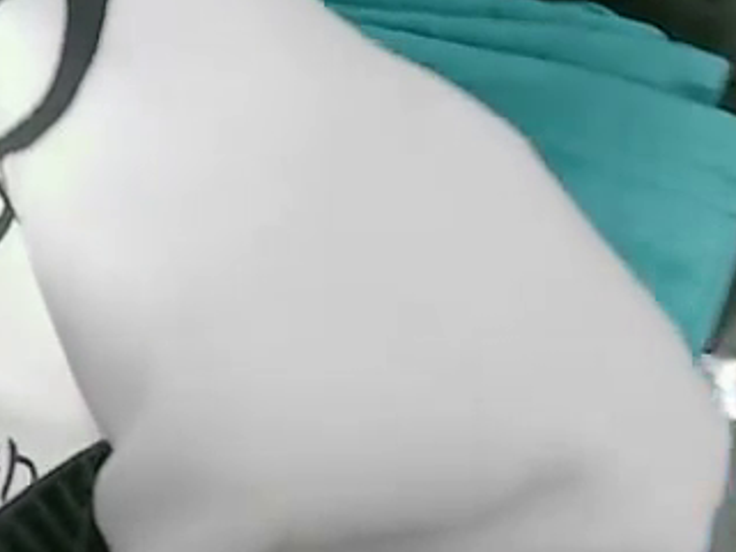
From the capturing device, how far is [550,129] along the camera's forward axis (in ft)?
0.635

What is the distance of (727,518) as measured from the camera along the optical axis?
27.9 cm

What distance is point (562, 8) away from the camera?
0.205 m

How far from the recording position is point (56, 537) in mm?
105

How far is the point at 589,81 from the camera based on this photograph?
0.197 meters

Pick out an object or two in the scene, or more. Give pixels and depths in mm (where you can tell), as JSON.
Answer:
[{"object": "white shirt", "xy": [274, 277]}, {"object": "teal shirt", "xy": [550, 93], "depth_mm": 195}]

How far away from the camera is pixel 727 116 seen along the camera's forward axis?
0.205 metres

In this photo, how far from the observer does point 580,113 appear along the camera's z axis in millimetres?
196

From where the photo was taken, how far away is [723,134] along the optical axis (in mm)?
204
